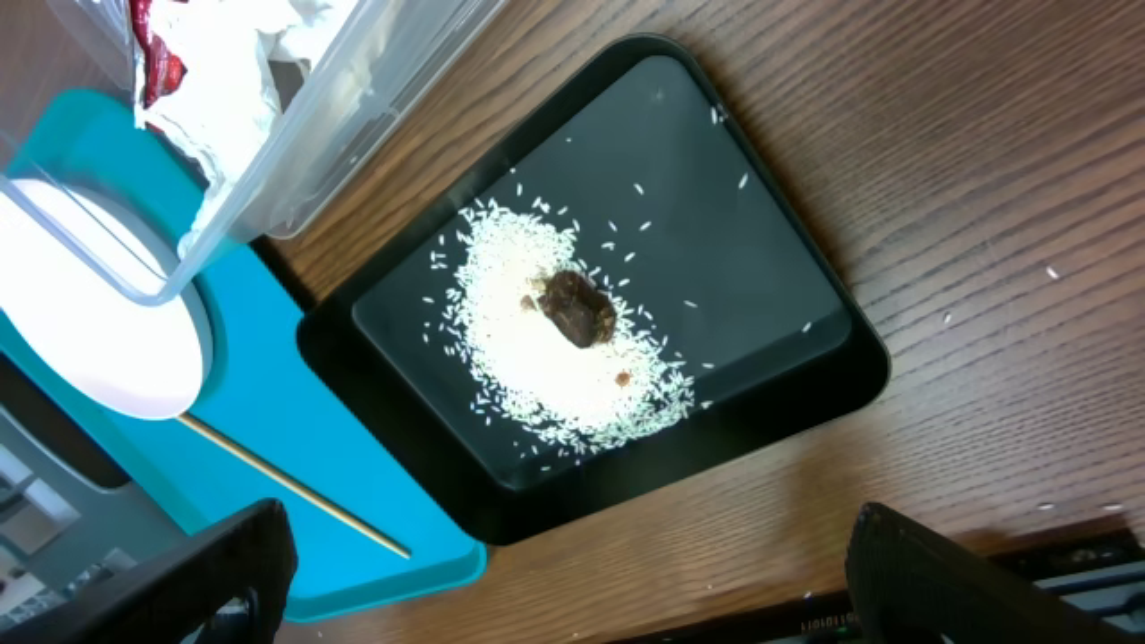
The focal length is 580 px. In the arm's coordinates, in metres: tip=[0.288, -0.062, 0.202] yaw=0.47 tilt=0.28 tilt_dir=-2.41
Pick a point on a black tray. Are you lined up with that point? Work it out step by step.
Black tray: at (630, 127)
Spot straight below the gripper: (689, 190)
Offset right in the picture ≈ -0.029 m
Offset up in the picture ≈ 0.026 m
Picture right, in the arm's axes = (cos(yaw), sin(yaw)) = (cos(0.47), sin(0.47)) = (0.892, 0.453)
Picture up, in the arm's axes = (-sin(yaw), cos(yaw)) = (-0.453, 0.892)
Move = offset right * picture right + offset up * picture up = -0.029 * (0.892, 0.453) + 0.026 * (-0.453, 0.892) = (-0.038, 0.010) m
New position = tip + move = (0.288, -0.062) + (-0.038, 0.010) = (0.250, -0.052) m
Length of the move = sqrt((-0.038)^2 + 0.010^2) = 0.039 m
Lined up (within 0.02 m)? 0.039 >= 0.02, so no
